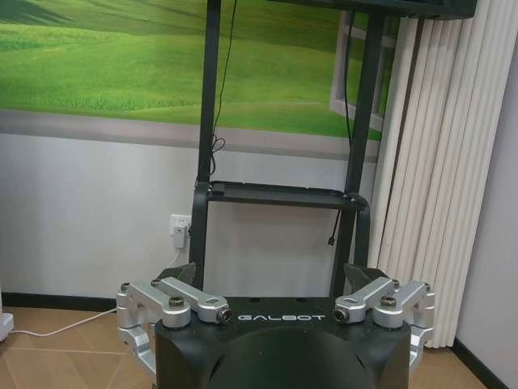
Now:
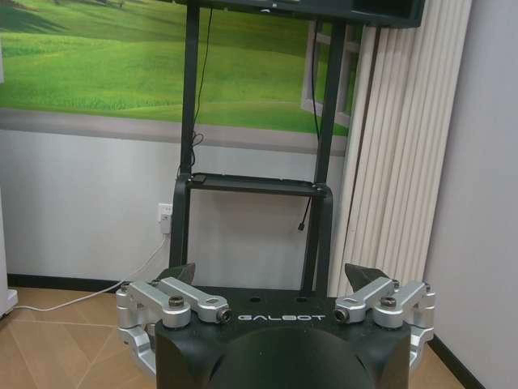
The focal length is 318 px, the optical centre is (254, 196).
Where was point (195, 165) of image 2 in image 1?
[215, 173]
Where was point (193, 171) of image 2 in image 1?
[210, 179]
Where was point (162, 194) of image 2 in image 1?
[176, 205]
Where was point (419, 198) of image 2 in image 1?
[462, 208]
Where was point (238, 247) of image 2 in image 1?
[258, 262]
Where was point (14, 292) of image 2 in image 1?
[10, 316]
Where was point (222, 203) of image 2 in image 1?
[241, 213]
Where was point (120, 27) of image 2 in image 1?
[129, 19]
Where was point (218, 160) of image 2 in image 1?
[237, 166]
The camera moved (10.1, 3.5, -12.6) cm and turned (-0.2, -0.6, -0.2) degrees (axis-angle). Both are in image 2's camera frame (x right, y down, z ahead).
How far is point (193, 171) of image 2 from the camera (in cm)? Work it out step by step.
In image 1: (210, 179)
Lens distortion: small
With the camera's turn undone = (210, 179) rotated by (0.2, 0.6, 0.2) degrees = (213, 178)
Shift in x = 213 - 193 = 20 px
Pixels from centre = 213 - 254 = -41 px
Depth = (focal length · move right - pixels from centre · move ahead) / shift = (318 · 10.1 - (-41) · (-12.6)) / 20 = (3211.8 - 516.6) / 20 = 2695.2 / 20 = 134.8 cm
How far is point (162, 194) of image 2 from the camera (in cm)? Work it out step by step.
In image 1: (176, 205)
Lens distortion: small
With the camera's turn undone = (176, 205) rotated by (0.2, 0.6, 0.2) degrees = (179, 204)
Shift in x = 179 - 162 = 17 px
Pixels from centre = 179 - 254 = -75 px
Depth = (focal length · move right - pixels from centre · move ahead) / shift = (318 · 10.1 - (-75) · (-12.6)) / 17 = (3211.8 - 945) / 17 = 2266.8 / 17 = 133.3 cm
